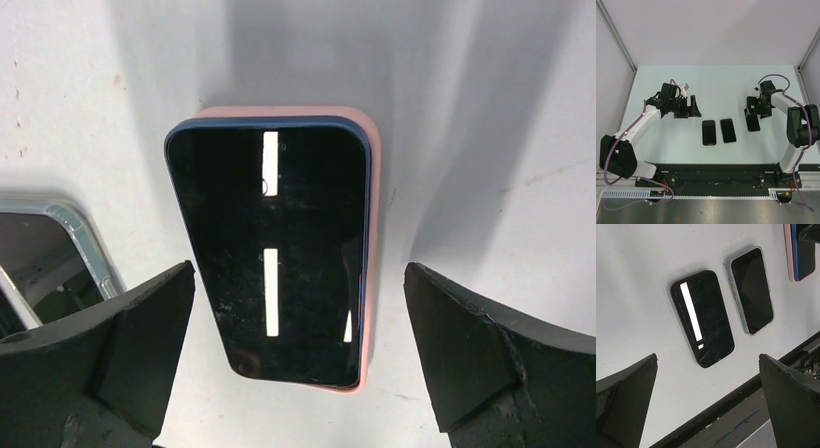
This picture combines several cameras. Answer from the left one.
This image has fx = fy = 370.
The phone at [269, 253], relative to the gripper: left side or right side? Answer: Left
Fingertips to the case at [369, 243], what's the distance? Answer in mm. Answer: 30 mm
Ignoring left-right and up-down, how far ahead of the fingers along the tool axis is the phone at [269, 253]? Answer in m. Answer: 0.006 m
